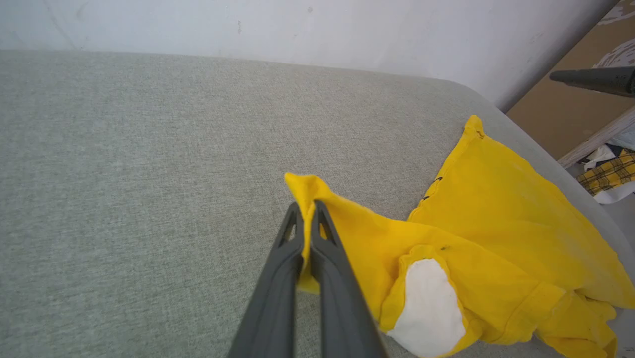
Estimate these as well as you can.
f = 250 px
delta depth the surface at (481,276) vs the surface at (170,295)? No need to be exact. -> The surface at (481,276) is 29 mm farther back.
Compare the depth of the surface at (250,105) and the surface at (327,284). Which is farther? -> I'd go with the surface at (250,105).
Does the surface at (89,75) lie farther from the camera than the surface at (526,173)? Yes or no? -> No.
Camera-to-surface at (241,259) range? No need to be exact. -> Around 159 mm.
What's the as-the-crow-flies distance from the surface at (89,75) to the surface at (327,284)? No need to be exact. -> About 317 mm.
